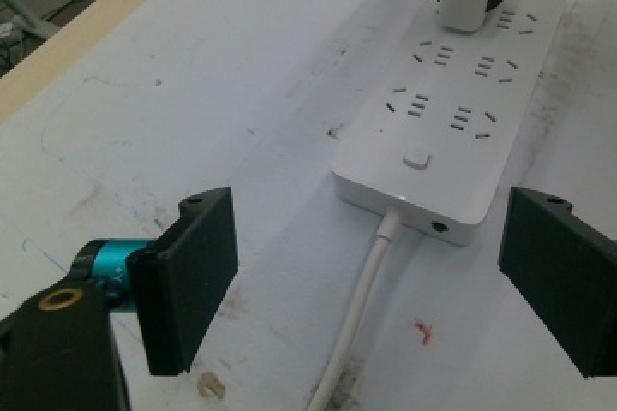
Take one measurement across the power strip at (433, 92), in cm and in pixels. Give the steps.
Real size ≈ 8.0 cm
Endpoints: (388, 75), (517, 126)
Apparent size = √((517 − 388)² + (126 − 75)²) = 139 px
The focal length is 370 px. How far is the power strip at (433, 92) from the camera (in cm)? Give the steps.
Distance = focal length × real size / apparent size = 370 × 8.0 / 139 = 21.3 cm
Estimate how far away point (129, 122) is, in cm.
28.1
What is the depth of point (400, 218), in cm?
19.9
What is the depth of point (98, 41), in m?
0.330
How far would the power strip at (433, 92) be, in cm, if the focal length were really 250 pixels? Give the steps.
Distance = focal length × real size / apparent size = 250 × 8.0 / 139 = 14.4 cm
